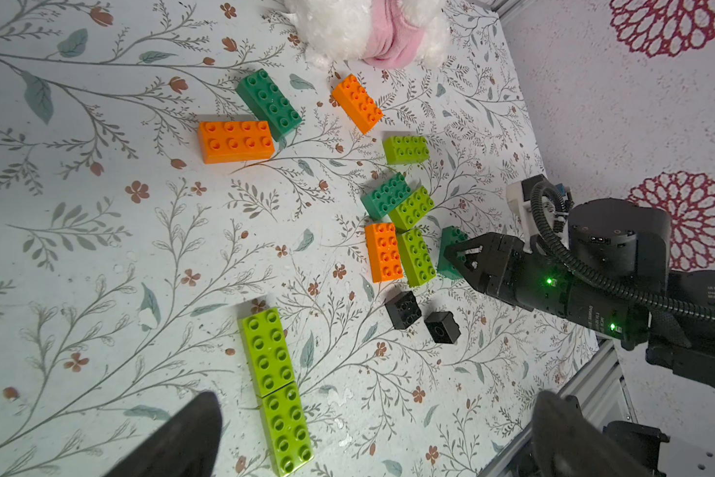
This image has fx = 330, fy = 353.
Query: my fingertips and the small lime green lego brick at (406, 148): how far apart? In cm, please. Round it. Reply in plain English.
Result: Distance is 37 cm.
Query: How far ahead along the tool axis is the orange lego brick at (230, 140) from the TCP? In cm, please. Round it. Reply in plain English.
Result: Roughly 24 cm ahead of the tips.
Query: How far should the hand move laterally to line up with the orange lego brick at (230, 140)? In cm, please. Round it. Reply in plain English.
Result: About 14 cm to the left, I think.
